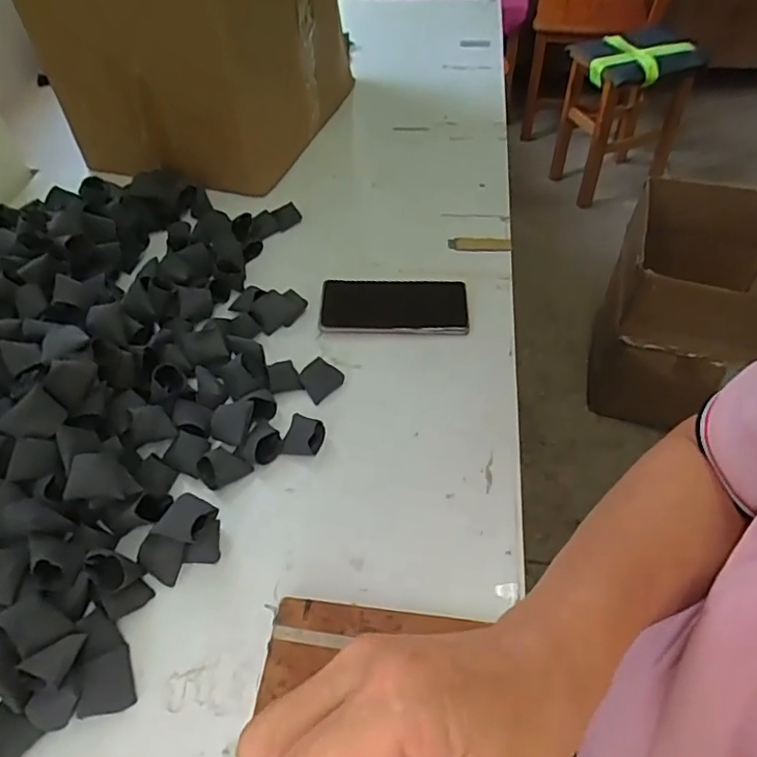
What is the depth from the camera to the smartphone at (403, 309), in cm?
64.9
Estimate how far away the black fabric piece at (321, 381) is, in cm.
58.8
